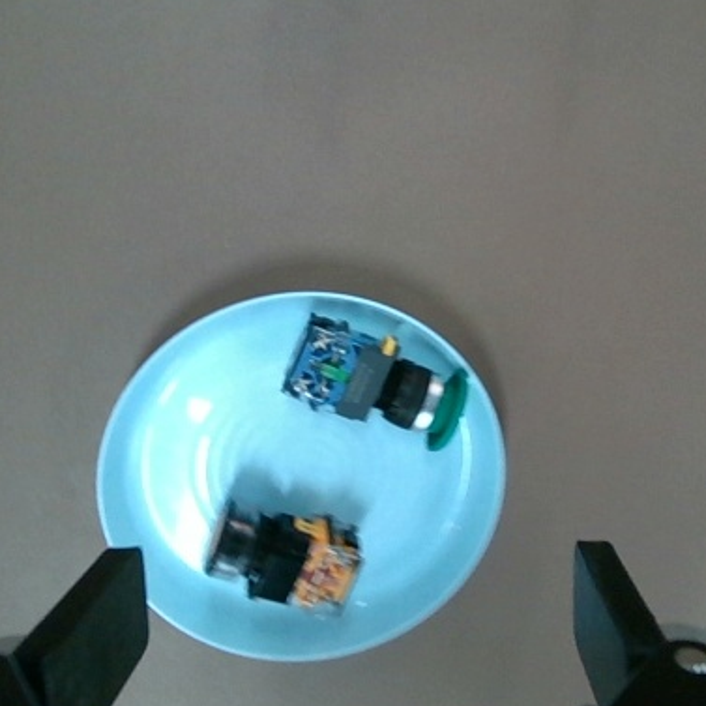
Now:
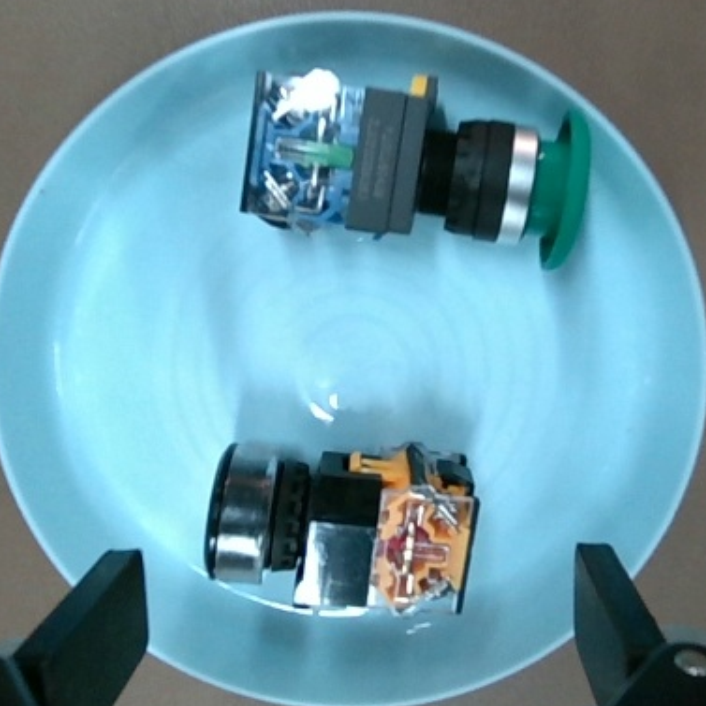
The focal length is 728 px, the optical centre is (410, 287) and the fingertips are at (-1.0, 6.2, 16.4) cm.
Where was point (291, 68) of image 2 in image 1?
[321, 308]
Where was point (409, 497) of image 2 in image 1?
[325, 550]
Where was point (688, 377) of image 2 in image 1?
[487, 511]
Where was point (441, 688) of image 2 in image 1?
[314, 654]
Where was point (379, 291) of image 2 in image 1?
[333, 430]
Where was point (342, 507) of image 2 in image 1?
[287, 548]
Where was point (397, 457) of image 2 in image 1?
[320, 523]
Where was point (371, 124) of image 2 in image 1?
[362, 366]
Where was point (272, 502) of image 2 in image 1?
[253, 539]
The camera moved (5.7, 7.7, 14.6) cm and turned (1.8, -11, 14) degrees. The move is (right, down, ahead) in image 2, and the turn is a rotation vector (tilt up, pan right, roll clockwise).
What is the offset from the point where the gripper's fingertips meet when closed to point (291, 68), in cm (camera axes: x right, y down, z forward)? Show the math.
Match in image 1: (321, 308)
Lens distortion: small
Corrected for the turn = (321, 308) rotated by (-1.8, 11, -14) degrees = (470, 334)
Shift in y = 334 - 68 = 266 px
Pixels from centre = 334 - 287 = 47 px
Depth = (focal length * move down - pixels from centre * move ahead) / shift = (728 * 7.7 - 47 * 14.6) / 266 = (5605.6 - 686.2) / 266 = 4919.4 / 266 = 18.5 cm
Right of the camera = (x - centre x) * depth / focal length = (291 - 410) * 18.5 / 728 = -3.0 cm
Down from the camera = (y - centre y) * depth / focal length = (68 - 287) * 18.5 / 728 = -5.6 cm
From the fingertips = (right, down, depth) - fingertips = (-3.0, -5.6, 18.5) - (-1.0, 6.2, 16.4) = (-2.0, -11.8, 2.1) cm
If I closed now, would that point be between the fingertips? no
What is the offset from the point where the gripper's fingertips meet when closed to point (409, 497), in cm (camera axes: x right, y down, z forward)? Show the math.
Match in image 1: (325, 550)
Lens distortion: small
Corrected for the turn = (325, 550) rotated by (-1.8, 11, -14) degrees = (534, 573)
Shift in x = 534 - 409 = 125 px
Pixels from centre = 534 - 410 = 124 px
Depth = (focal length * move right - pixels from centre * move ahead) / shift = (728 * 5.7 - 124 * 14.6) / 125 = (4149.6 - 1810.4) / 125 = 2339.2 / 125 = 18.7 cm
Right of the camera = (x - centre x) * depth / focal length = (409 - 410) * 18.7 / 728 = 0.0 cm
Down from the camera = (y - centre y) * depth / focal length = (497 - 287) * 18.7 / 728 = 5.4 cm
From the fingertips = (right, down, depth) - fingertips = (0.0, 5.4, 18.7) - (-1.0, 6.2, 16.4) = (1.0, -0.8, 2.3) cm
If I closed now, would that point be between the fingertips? no
